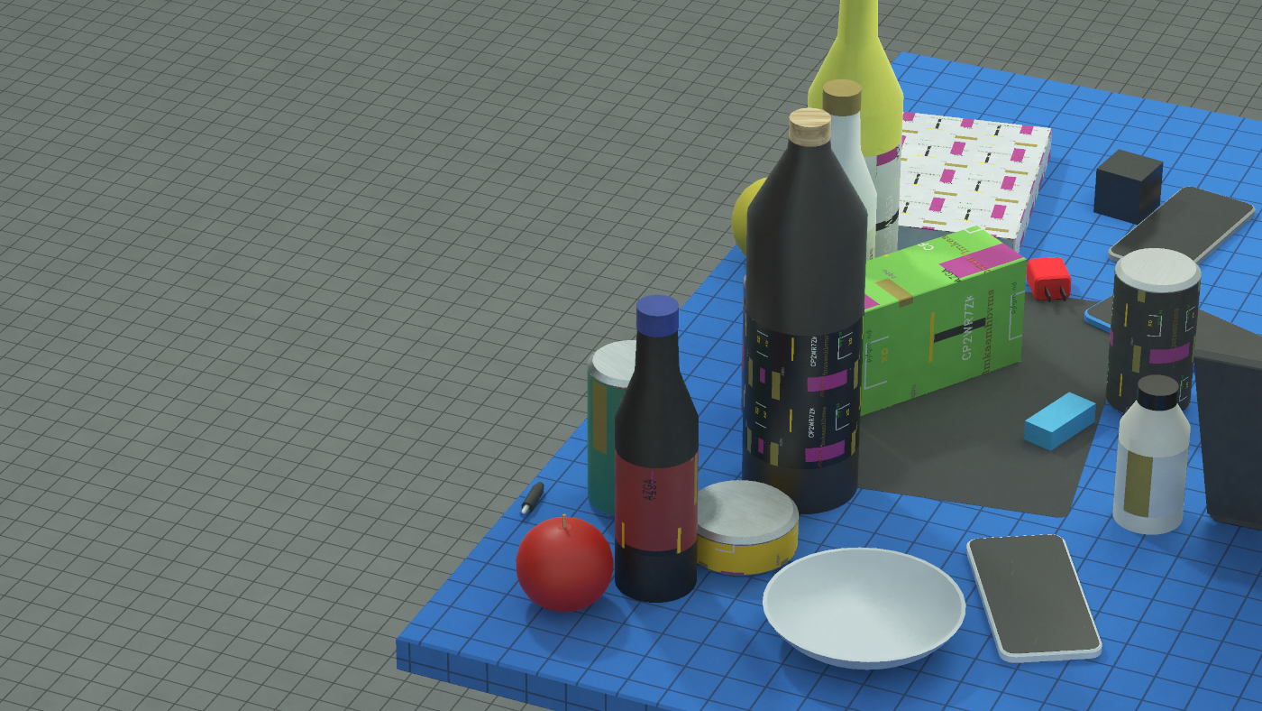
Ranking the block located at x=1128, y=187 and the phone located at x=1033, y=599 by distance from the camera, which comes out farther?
Farther: the block
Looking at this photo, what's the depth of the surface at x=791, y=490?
Approximately 2.98 metres.
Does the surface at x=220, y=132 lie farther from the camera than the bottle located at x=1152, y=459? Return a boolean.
True
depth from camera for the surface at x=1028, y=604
I'd estimate 2.88 metres.
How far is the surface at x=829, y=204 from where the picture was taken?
Depth: 2.88 metres.
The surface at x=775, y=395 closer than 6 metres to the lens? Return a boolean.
True
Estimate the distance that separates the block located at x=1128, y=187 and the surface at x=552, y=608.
approx 0.77 metres
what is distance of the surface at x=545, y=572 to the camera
Roughly 2.85 metres.
